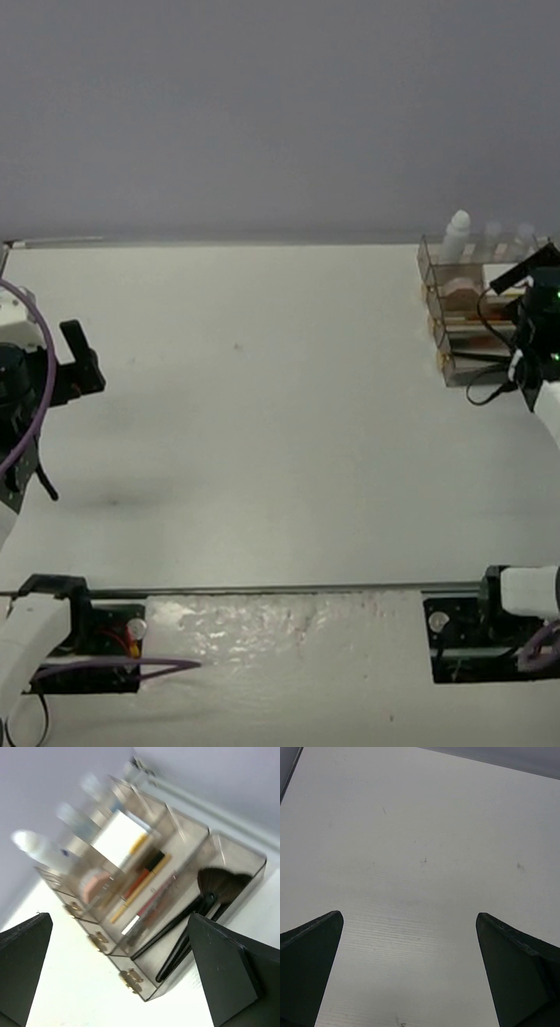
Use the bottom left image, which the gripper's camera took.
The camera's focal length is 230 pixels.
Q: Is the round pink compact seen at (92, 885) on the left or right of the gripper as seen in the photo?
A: left
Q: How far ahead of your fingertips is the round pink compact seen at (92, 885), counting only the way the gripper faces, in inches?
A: ~6.4 in
